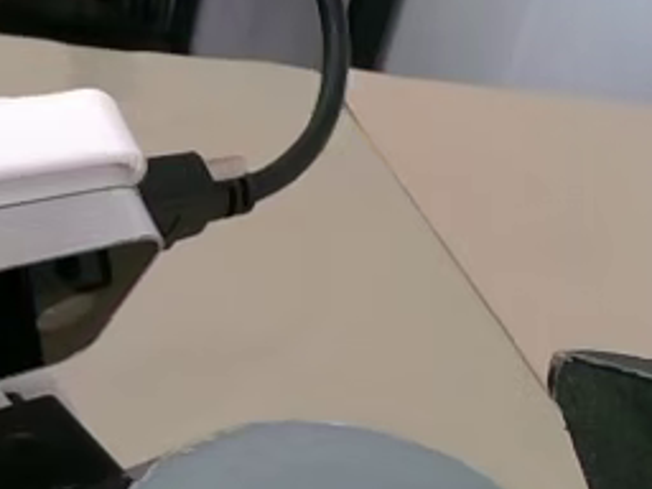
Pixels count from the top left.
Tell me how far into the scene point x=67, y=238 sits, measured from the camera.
I'd say 130 millimetres.

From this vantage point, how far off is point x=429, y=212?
Point x=429, y=212 sits about 601 millimetres away.

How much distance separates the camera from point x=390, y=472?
Around 106 millimetres.

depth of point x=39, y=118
About 131 millimetres.

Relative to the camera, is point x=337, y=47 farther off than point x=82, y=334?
Yes

